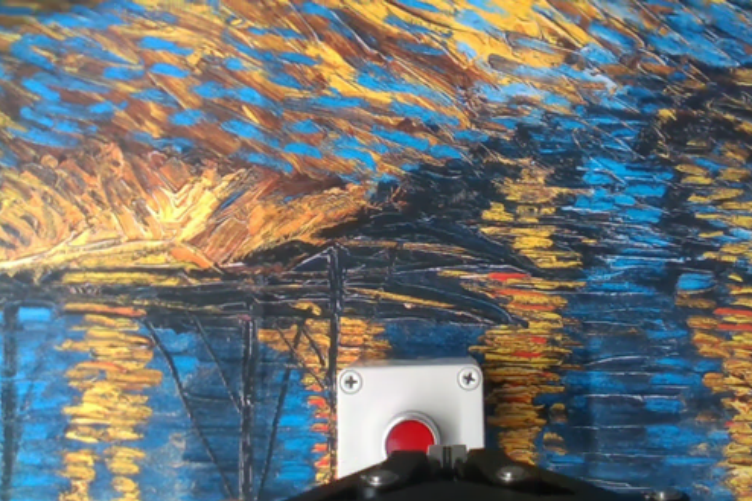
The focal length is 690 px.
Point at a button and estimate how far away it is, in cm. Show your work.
Location: (410, 436)
Opposite edges: (387, 437), (433, 434)
Apparent size = √((433 - 387)² + (437 - 434)²) = 46 px
Physical size ≈ 2.1 cm
Depth = focal length × physical size / apparent size = 690 × 2.1 / 46 = 31.5 cm
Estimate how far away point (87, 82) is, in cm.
40.1
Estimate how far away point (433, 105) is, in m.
0.406
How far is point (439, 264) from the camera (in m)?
0.401
